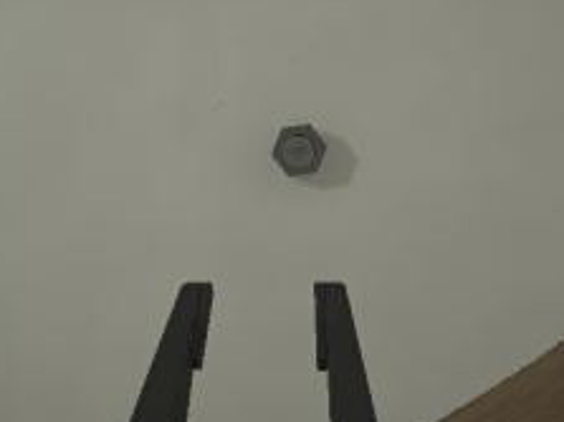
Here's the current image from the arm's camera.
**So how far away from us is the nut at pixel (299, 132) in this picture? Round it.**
I'd say 22 cm.

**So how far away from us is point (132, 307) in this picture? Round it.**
I'd say 24 cm.

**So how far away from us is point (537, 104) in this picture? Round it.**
I'd say 24 cm.

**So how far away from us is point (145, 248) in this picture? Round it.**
I'd say 24 cm.

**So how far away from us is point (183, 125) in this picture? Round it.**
I'd say 23 cm.

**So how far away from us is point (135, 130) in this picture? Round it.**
I'd say 23 cm.

